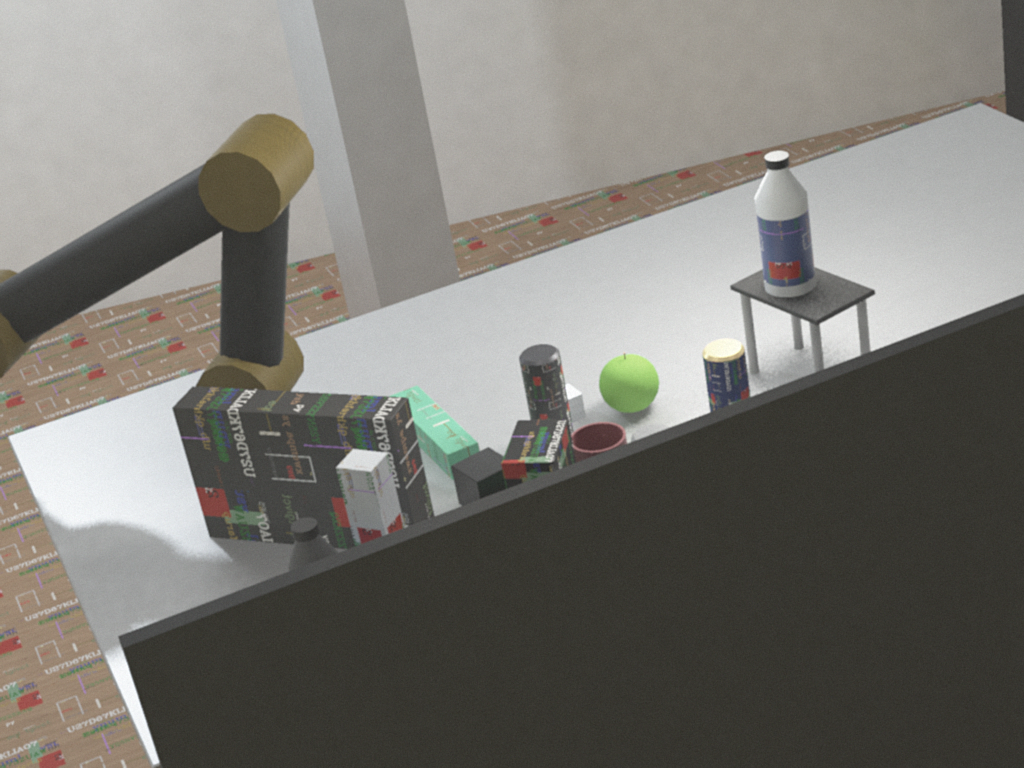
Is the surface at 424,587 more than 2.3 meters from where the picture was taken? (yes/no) No.
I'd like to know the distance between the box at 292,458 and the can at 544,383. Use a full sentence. The straight-line distance between the box at 292,458 and the can at 544,383 is 0.34 meters.
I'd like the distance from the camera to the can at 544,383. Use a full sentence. As far as I can tell, the can at 544,383 is 2.48 meters from the camera.
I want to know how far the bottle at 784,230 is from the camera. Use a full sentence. Looking through the camera, the bottle at 784,230 is about 2.47 meters away.
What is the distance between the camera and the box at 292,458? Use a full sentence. Along the camera's viewing axis, the box at 292,458 is 2.36 meters out.
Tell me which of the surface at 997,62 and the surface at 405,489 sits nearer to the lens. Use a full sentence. Comparing how far the surface at 997,62 and the surface at 405,489 are from the camera, the nearer is the surface at 405,489.
